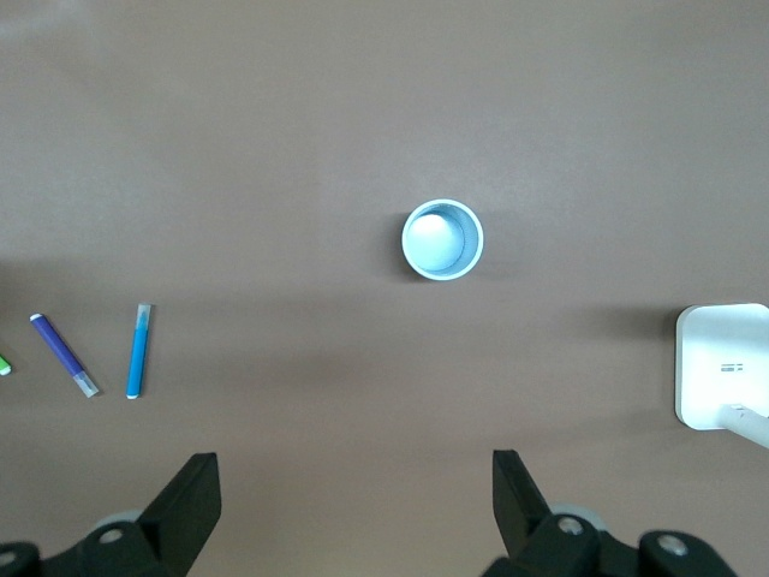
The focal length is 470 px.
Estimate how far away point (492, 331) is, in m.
0.624
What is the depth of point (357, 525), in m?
0.660
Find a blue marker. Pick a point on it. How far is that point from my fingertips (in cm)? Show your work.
Where the fingertips would meet: at (356, 459), depth ≈ 16.4 cm
Blue marker: at (41, 323), depth ≈ 61.6 cm
Ahead = object depth - fingertip depth = 61.6 - 16.4 = 45.2 cm
Right of the fingertips ≈ -45.2 cm
Down from the fingertips ≈ -1.5 cm
Straight-line distance = sqrt(ahead^2 + right^2 + down^2) = sqrt(45.2^2 + (-45.2)^2 + (-1.5)^2) = 63.9 cm
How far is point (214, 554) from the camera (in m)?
0.667
